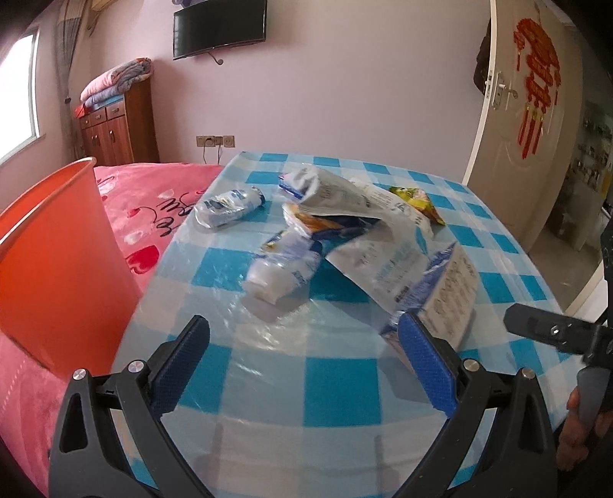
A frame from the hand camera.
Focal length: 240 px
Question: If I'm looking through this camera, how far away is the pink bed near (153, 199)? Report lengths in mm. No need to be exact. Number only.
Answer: 547

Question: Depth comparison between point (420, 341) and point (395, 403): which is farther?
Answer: point (395, 403)

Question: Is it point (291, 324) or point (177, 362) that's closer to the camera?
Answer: point (177, 362)

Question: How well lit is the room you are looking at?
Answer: Brightly lit

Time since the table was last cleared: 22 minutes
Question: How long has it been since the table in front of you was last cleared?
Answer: It has been 22 minutes since the table was last cleared.

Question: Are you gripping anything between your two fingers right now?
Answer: No, your fingers are open and nothing is gripped between them.

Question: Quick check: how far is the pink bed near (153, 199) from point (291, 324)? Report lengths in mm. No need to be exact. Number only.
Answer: 578

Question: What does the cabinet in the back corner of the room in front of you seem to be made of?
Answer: Brown wood

